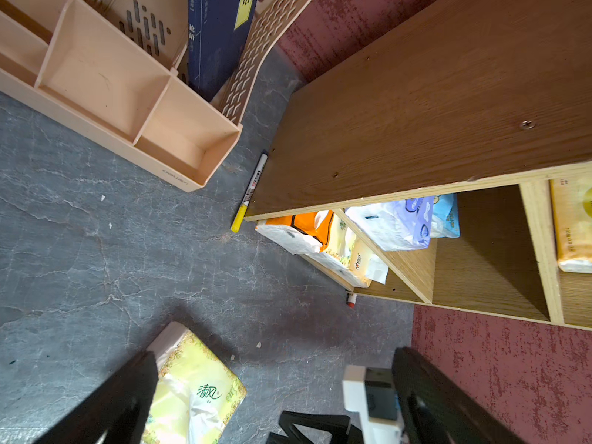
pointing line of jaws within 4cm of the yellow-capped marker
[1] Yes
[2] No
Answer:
2
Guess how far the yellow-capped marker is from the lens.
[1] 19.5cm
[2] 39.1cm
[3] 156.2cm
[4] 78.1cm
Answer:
2
